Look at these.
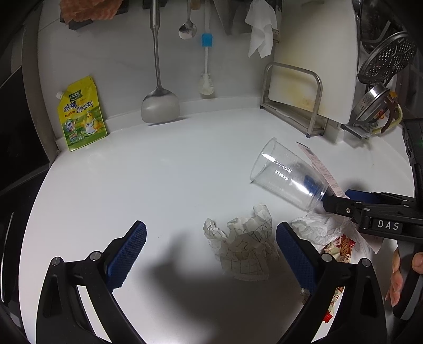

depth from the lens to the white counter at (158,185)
Depth: 23.0 centimetres.
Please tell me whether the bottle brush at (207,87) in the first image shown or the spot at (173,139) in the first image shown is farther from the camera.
The bottle brush at (207,87) in the first image shown.
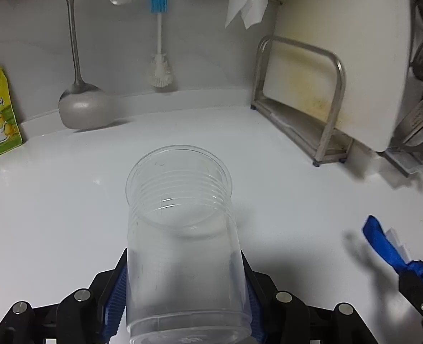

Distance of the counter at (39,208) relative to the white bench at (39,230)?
They're about 3.6 centimetres apart.
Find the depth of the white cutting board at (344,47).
Roughly 22.9 centimetres from the viewpoint.
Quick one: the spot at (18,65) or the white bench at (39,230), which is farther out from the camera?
The spot at (18,65), it's more distant.
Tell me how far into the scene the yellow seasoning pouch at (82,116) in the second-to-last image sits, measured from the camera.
The depth is 29.6 centimetres.
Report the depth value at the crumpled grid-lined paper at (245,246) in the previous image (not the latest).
Roughly 12.4 centimetres.
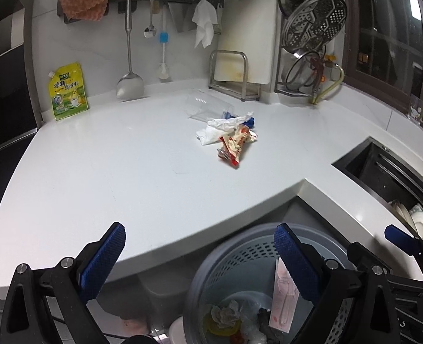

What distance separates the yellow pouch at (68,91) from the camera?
It's 43.1 centimetres away.
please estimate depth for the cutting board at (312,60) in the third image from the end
I'd estimate 26.8 centimetres.
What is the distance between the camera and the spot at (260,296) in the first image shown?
11.9 centimetres from the camera.
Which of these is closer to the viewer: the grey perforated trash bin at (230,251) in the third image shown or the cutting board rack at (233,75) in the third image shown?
The grey perforated trash bin is nearer.
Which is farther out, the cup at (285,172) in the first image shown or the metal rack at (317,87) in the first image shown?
The metal rack lies farther out.
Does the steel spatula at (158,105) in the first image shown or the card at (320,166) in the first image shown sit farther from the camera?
The steel spatula is the more distant one.
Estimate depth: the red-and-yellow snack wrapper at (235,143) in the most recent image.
Somewhere near 26.4 centimetres.
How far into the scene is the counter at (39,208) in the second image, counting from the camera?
Roughly 20.1 centimetres from the viewpoint.
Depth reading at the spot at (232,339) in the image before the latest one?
It's about 8.0 centimetres away.
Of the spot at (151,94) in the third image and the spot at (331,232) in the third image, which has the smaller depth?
Pretty sure it's the spot at (331,232) in the third image.
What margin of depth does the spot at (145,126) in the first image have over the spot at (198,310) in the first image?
The spot at (145,126) in the first image is farther by 27.7 centimetres.
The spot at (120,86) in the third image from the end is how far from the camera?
Looks like 31.9 centimetres.
